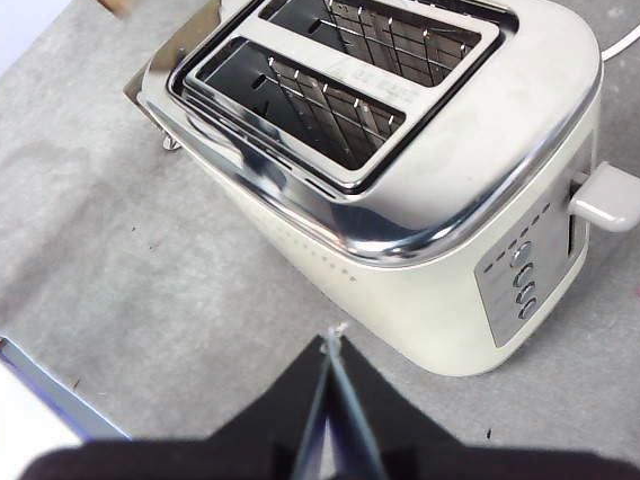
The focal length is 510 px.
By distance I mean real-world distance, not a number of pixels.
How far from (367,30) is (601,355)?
0.805 feet

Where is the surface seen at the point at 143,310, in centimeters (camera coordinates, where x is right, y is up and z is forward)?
(-16.1, -6.5, 47.2)

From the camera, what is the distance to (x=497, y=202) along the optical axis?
0.195 meters

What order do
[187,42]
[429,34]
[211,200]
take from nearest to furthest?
[429,34] → [187,42] → [211,200]

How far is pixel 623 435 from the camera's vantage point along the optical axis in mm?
288

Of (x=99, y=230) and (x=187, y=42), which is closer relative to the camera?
(x=187, y=42)

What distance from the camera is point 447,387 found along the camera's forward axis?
1.110 feet

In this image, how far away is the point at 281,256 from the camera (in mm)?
445

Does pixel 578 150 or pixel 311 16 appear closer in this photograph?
pixel 578 150

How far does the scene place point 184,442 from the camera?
5.9 centimetres

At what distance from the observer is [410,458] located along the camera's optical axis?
61 mm

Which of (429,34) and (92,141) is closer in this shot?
(429,34)

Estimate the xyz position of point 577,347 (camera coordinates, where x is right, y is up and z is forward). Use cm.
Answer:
(16.5, -6.9, 32.1)

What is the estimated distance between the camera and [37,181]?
2.104 feet

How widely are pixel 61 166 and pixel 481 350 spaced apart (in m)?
0.562

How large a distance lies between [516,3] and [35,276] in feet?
1.725

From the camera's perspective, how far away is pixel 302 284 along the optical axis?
0.422 meters

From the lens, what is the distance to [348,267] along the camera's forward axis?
0.218m

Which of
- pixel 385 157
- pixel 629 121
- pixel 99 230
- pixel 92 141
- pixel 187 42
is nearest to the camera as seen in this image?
pixel 385 157

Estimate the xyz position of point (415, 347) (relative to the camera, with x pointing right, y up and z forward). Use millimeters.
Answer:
(55, -63, 293)

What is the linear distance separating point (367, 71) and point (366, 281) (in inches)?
4.03

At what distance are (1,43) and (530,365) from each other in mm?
909

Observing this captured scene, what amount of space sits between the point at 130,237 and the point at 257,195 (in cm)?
33.2
